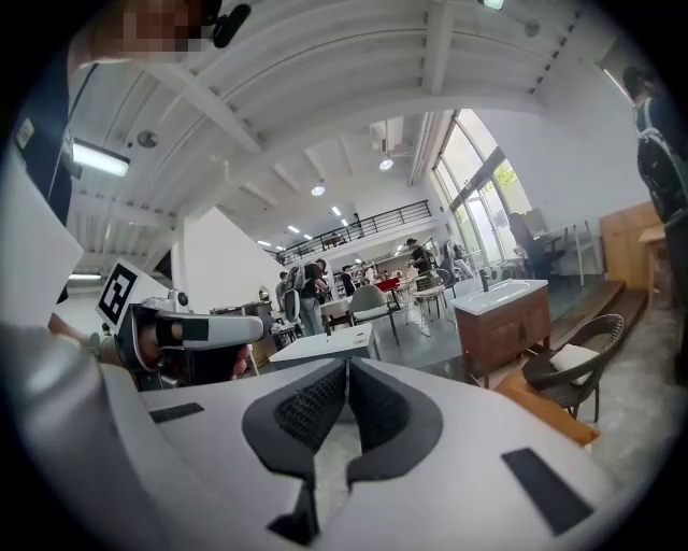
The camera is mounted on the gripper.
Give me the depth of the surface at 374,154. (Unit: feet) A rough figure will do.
16

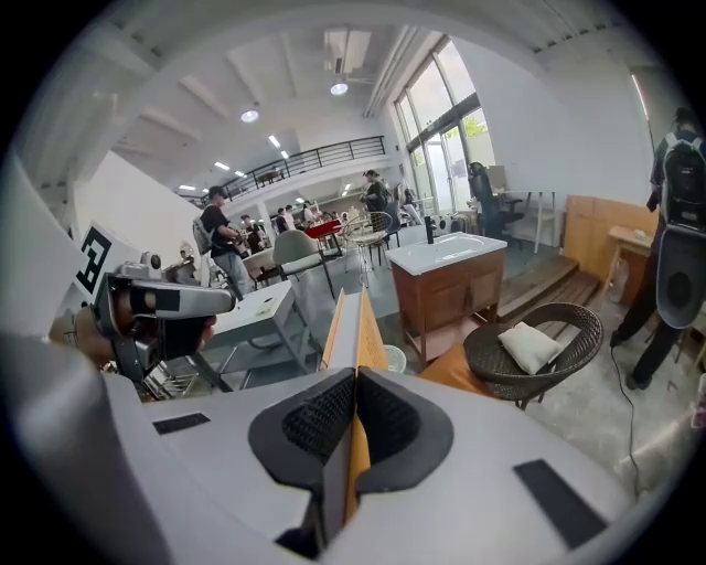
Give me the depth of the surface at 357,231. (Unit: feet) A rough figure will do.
7

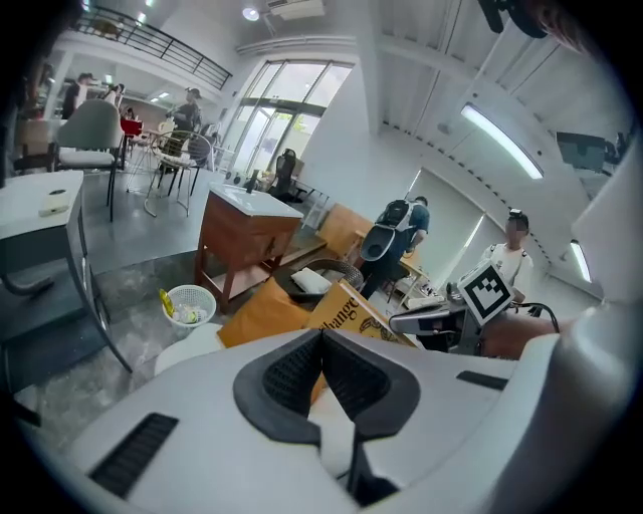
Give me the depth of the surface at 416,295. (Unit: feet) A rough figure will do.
9

